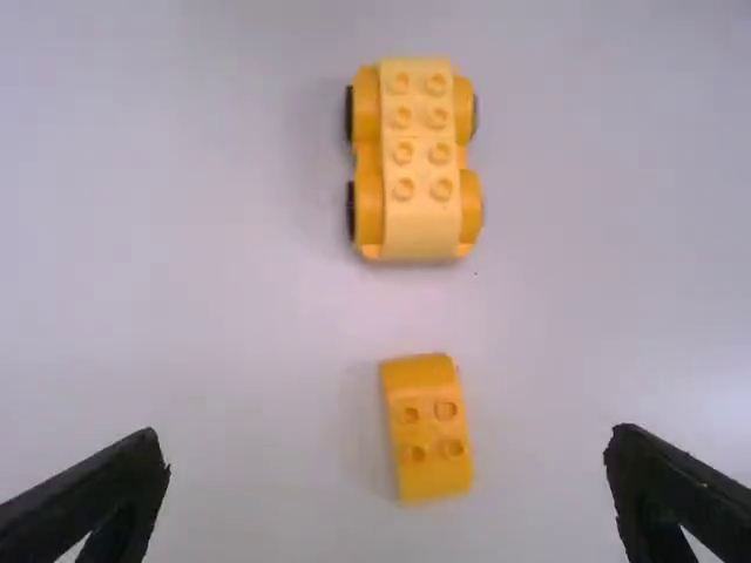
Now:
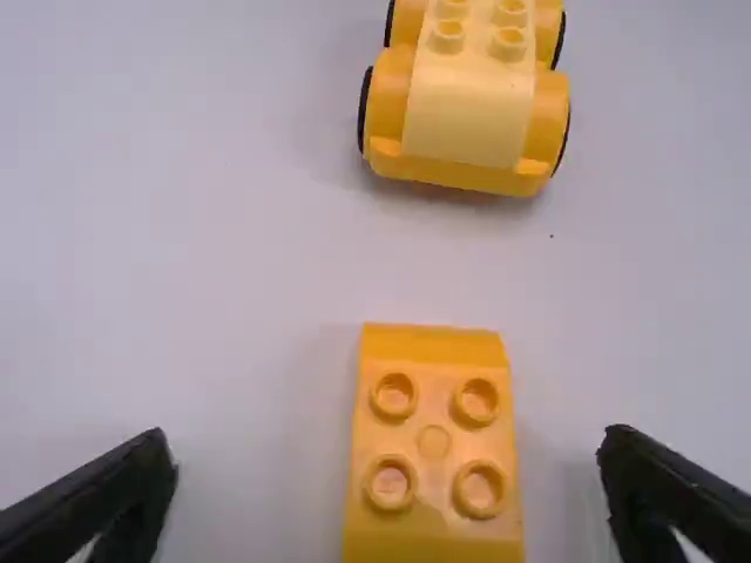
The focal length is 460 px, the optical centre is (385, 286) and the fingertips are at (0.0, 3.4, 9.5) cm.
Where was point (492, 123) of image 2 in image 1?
[438, 238]
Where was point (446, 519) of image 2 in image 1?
[440, 461]
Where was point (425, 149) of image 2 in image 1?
[398, 253]
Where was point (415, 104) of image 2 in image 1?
[390, 230]
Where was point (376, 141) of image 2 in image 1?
[366, 247]
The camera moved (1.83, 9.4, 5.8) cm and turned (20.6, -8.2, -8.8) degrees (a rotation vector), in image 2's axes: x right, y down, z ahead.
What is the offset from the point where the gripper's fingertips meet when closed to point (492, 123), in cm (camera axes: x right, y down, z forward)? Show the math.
Match in image 1: (438, 238)
Lens distortion: small
Corrected for the turn = (438, 238) rotated by (-20.6, 8.2, 8.8) degrees = (503, 422)
Parallax in y = 422 - 123 = 299 px
Pixels from centre = 422 - 286 = 136 px
Depth = (focal length * move down - pixels from centre * move ahead) / parallax = (460 * 9.4 - 136 * 5.8) / 299 = (4324 - 788.8) / 299 = 3535.2 / 299 = 11.8 cm
Right of the camera = (x - centre x) * depth / focal length = (492 - 385) * 11.8 / 460 = 2.7 cm
Down from the camera = (y - centre y) * depth / focal length = (123 - 286) * 11.8 / 460 = -4.2 cm
Offset = (right, down, depth) - fingertips = (2.7, -4.2, 11.8) - (0.0, 3.4, 9.5) = (2.7, -7.6, 2.3) cm
Would closing now pinch that exact spot? no
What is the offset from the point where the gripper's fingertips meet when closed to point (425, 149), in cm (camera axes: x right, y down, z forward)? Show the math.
Match in image 1: (398, 253)
Lens distortion: small
Corrected for the turn = (398, 253) rotated by (-20.6, 8.2, 8.8) degrees = (459, 431)
Parallax in y = 431 - 149 = 282 px
Pixels from centre = 431 - 286 = 145 px
Depth = (focal length * move down - pixels from centre * move ahead) / parallax = (460 * 9.4 - 145 * 5.8) / 282 = (4324 - 841) / 282 = 3483 / 282 = 12.4 cm
Right of the camera = (x - centre x) * depth / focal length = (425 - 385) * 12.4 / 460 = 1.1 cm
Down from the camera = (y - centre y) * depth / focal length = (149 - 286) * 12.4 / 460 = -3.7 cm
Offset = (right, down, depth) - fingertips = (1.1, -3.7, 12.4) - (0.0, 3.4, 9.5) = (1.1, -7.1, 2.9) cm
Would closing now pinch that exact spot? no
